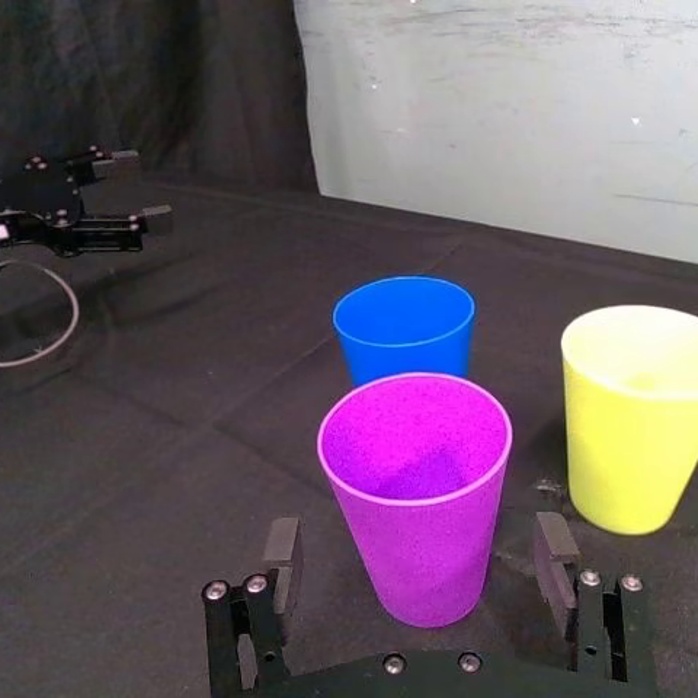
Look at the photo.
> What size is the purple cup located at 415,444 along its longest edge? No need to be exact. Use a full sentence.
Judging from the image, the purple cup located at 415,444 is about 9 cm long.
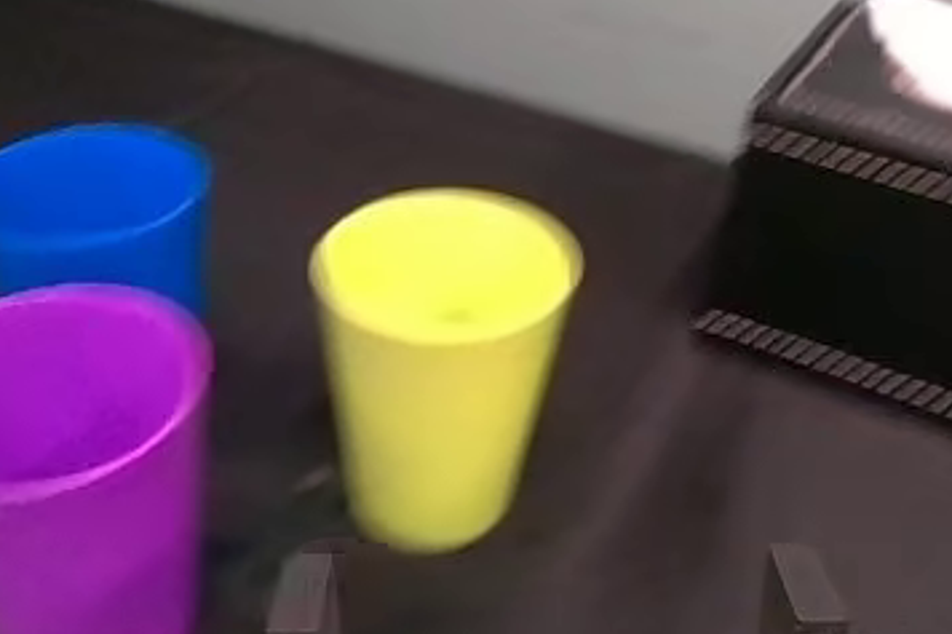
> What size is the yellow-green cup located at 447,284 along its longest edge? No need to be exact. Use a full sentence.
Judging from the image, the yellow-green cup located at 447,284 is about 10 cm long.
